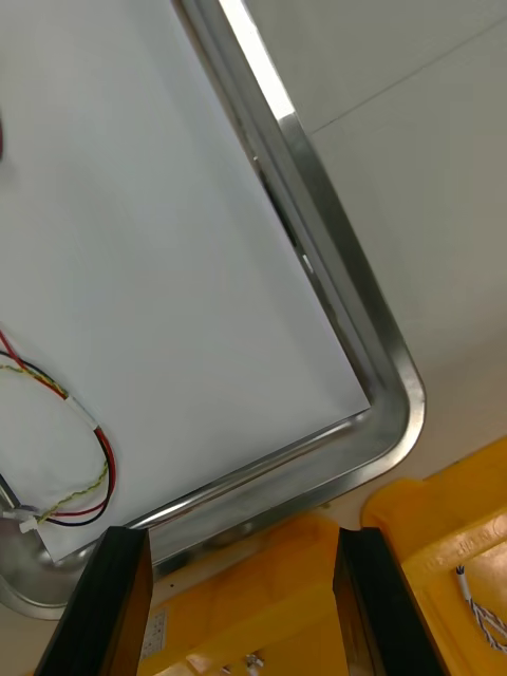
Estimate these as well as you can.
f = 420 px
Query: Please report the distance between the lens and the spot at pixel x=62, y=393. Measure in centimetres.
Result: 23 cm
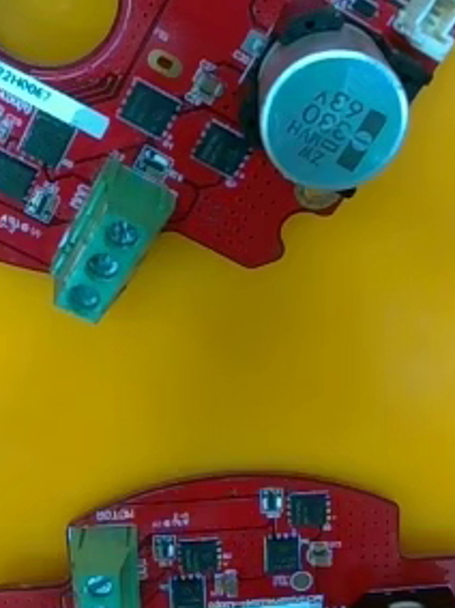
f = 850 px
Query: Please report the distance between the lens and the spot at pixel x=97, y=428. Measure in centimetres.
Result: 13 cm
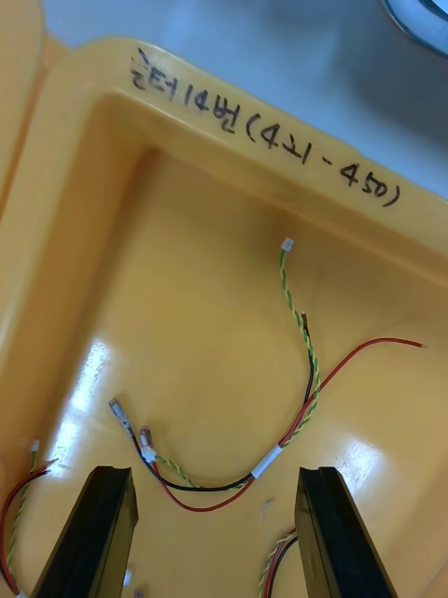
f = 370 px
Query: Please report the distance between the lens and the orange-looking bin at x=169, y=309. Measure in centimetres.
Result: 19 cm
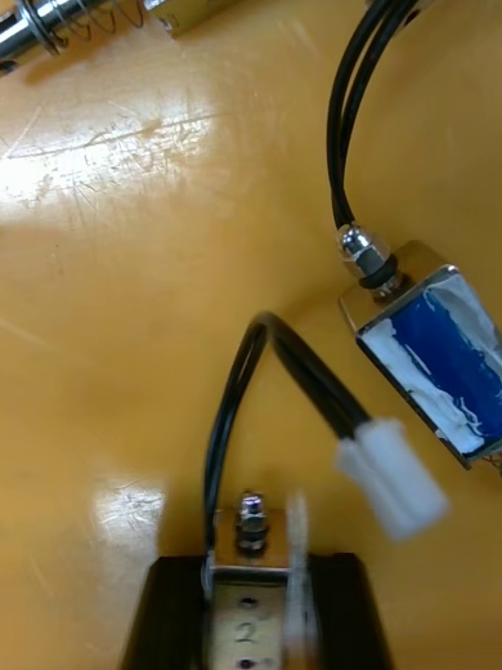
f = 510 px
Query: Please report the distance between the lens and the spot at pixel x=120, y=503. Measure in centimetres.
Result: 10 cm
